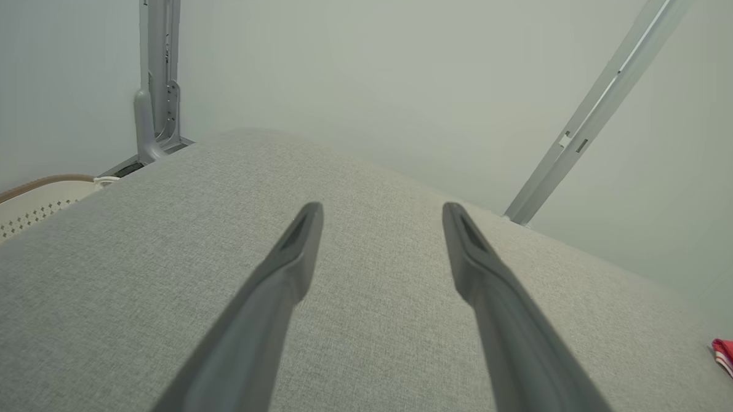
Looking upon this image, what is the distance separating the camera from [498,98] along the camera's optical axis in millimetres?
683

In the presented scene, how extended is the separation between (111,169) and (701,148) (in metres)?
1.371

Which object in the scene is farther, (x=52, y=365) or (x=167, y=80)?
(x=167, y=80)

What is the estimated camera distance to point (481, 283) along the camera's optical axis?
0.076 m

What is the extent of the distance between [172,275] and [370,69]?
62.6cm

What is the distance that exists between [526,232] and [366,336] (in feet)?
1.198

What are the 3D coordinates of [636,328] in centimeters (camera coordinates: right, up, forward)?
(33.7, -15.4, 36.0)

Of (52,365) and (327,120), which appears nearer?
(52,365)

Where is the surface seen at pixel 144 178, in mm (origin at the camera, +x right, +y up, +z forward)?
(-242, 31, 327)

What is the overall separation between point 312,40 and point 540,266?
2.189ft

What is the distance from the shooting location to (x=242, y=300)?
69 millimetres

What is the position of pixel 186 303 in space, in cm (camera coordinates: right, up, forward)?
(-13.1, -7.1, 22.2)

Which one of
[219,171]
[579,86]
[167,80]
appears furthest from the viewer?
[167,80]

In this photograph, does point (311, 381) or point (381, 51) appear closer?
point (311, 381)

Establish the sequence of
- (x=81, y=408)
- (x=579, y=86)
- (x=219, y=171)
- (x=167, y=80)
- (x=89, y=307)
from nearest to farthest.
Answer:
(x=81, y=408) → (x=89, y=307) → (x=219, y=171) → (x=579, y=86) → (x=167, y=80)

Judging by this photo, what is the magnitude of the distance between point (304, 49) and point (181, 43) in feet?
1.096

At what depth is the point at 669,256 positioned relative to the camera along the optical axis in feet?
2.534

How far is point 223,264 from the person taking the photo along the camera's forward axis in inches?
10.08

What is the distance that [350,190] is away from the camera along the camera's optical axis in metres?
0.404

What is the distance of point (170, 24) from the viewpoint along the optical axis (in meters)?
0.702

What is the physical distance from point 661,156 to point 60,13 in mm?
1220

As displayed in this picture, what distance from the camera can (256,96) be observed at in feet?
2.597

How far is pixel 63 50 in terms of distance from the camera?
478 millimetres
